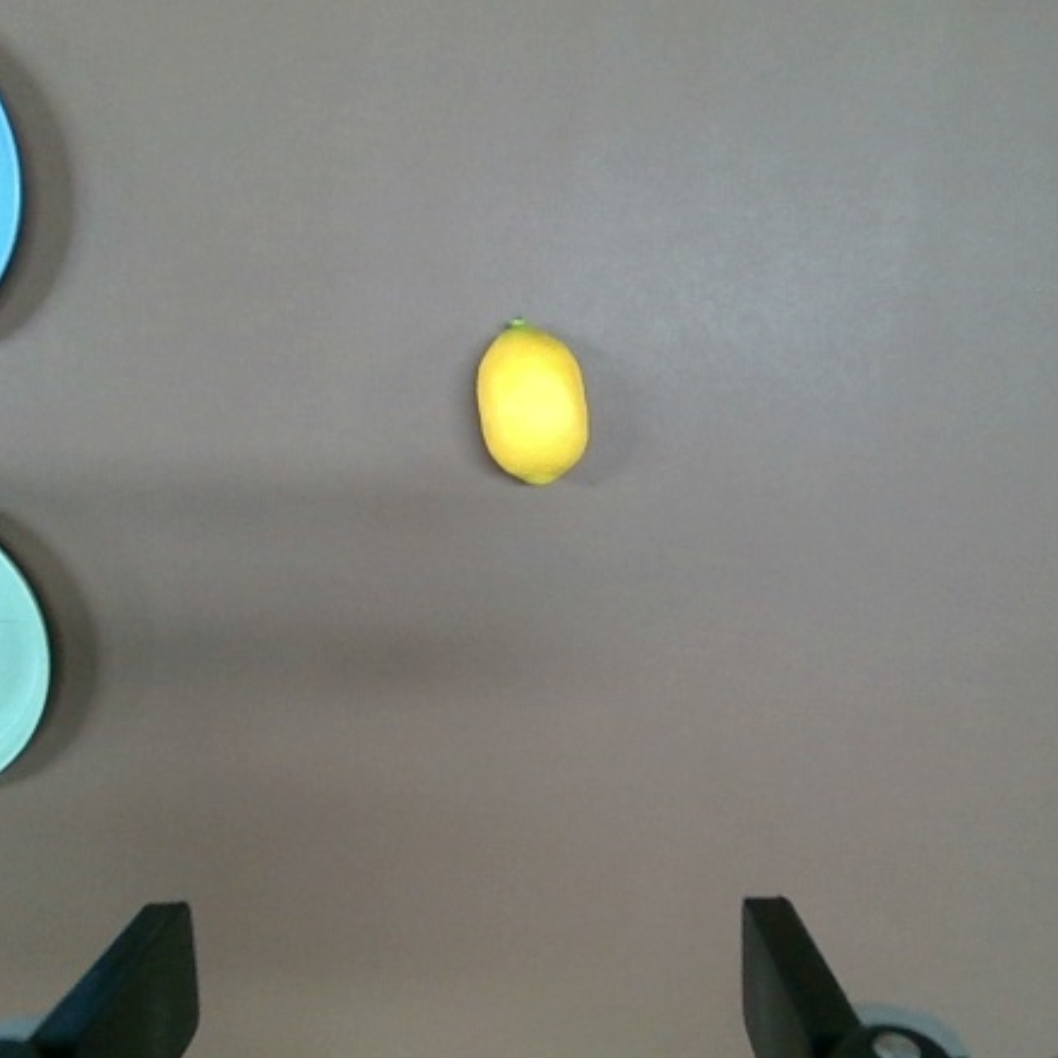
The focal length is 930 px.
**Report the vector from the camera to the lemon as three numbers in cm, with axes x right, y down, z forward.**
0.1, -8.6, 50.6

